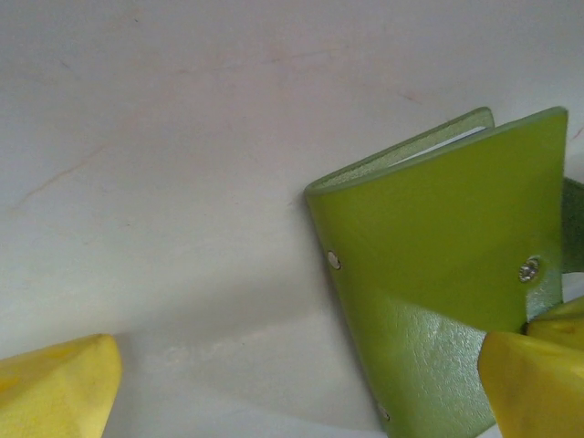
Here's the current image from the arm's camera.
How far is it from point 401,305 over to point 108,67 (m)?
Answer: 0.104
Based on this photo, what's the distance between point 358,342 and point 297,189 (m)?
Answer: 0.053
From point 534,397, how far is point 112,335 (m)?
Answer: 0.105
Can you tell how far point 534,397 is from the camera (m)?
Answer: 0.074
Give me the depth of point 297,189. Use m.
Answer: 0.110
Which one's further back, point 358,342 or point 108,67?
Answer: point 358,342
